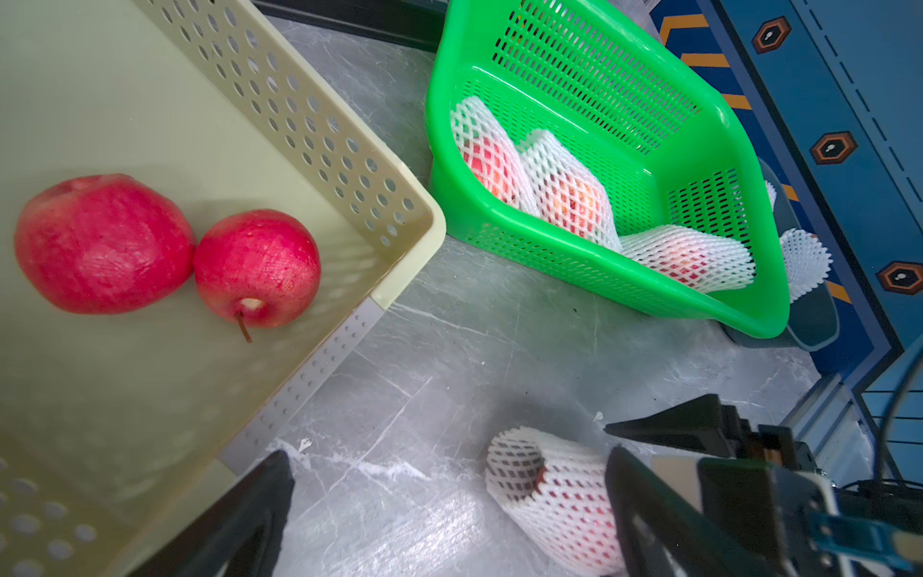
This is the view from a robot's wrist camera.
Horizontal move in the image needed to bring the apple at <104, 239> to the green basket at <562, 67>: right.
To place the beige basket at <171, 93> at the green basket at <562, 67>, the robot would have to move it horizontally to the right in the image.
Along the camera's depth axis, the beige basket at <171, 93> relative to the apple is farther.
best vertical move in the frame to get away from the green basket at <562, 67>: down
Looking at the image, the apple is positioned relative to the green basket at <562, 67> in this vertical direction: down.
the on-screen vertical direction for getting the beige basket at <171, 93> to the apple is down
